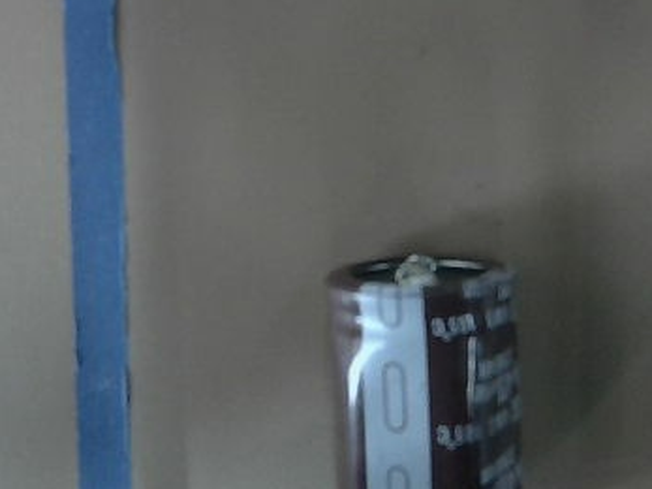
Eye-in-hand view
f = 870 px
The vector from the capacitor at column 436, row 441 to point column 299, row 382 has a length of 38 millimetres.
Looking through the camera, the capacitor at column 436, row 441 is about 128 millimetres away.
The distance from the camera to point column 299, row 382 comes out to 159 millimetres.
Point column 446, row 324 lies at roughly 126 millimetres from the camera.
From the lens, point column 111, row 49 is about 151 millimetres away.
The real-world distance between point column 523, row 70 and point column 446, row 324 is approximately 50 millimetres.
